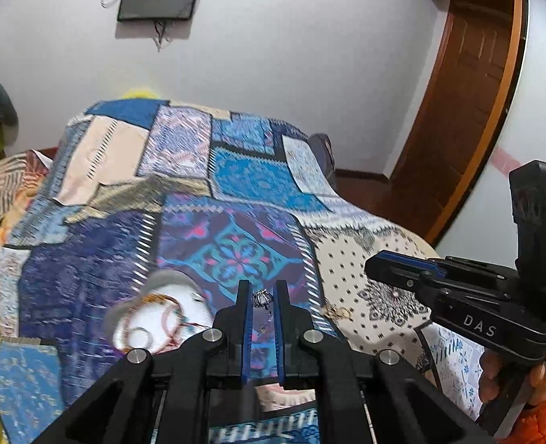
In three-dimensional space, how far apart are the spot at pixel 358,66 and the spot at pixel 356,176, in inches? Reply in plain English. Taking depth into account, the spot at pixel 358,66 and the spot at pixel 356,176 are 38.8 in apart.
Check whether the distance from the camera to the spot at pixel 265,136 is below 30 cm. No
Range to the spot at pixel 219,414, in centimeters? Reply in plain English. The camera is separated from the spot at pixel 219,414 by 14.8 cm.
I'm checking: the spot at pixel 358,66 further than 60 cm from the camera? Yes
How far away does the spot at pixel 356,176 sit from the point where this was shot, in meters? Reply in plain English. Relative to the camera, the spot at pixel 356,176 sits at a depth of 2.101 m.
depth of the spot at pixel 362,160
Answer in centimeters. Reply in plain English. The z-distance from the camera to the spot at pixel 362,160 is 201.9 cm.
